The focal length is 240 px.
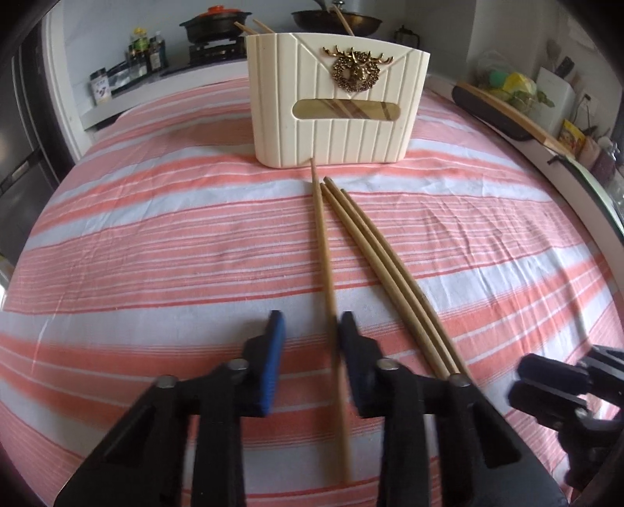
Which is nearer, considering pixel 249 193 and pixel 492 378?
pixel 492 378

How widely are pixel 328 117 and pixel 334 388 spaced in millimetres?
194

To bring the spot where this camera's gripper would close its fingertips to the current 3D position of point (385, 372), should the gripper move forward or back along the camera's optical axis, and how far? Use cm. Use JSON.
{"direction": "back", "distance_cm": 5.9}

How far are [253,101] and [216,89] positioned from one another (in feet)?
1.233

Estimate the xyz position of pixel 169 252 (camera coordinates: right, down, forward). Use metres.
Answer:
(-0.098, -0.004, 0.148)

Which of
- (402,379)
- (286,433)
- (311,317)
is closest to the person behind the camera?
(402,379)

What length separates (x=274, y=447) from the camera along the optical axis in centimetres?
8.6

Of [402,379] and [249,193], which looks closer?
[402,379]

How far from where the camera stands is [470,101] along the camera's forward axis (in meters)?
0.394

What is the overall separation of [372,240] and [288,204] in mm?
69

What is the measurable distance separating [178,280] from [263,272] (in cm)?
5.6

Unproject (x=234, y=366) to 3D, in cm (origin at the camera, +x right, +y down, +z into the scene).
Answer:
(-2.7, 3.8, 7.6)

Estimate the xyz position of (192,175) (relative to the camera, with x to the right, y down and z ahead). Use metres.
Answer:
(-0.112, -0.079, 0.201)

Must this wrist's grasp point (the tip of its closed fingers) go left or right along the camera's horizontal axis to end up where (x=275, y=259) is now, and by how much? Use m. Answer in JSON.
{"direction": "left", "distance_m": 0.021}

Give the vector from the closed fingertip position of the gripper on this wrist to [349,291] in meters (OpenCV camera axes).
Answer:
(0.023, -0.016, 0.007)

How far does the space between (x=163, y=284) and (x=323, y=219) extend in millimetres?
116

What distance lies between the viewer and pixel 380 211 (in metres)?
0.180

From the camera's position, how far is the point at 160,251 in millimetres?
148

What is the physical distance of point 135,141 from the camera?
0.862ft

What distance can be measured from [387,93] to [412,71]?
0.109ft

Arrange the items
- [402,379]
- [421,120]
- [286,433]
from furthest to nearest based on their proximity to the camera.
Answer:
[421,120] > [286,433] > [402,379]

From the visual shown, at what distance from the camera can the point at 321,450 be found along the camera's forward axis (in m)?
0.086

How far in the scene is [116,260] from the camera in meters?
0.141

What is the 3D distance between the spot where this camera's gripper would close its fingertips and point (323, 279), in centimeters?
2.6

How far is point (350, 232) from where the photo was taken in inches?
6.37

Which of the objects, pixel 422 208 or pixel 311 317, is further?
pixel 422 208

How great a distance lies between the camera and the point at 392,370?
7.2cm
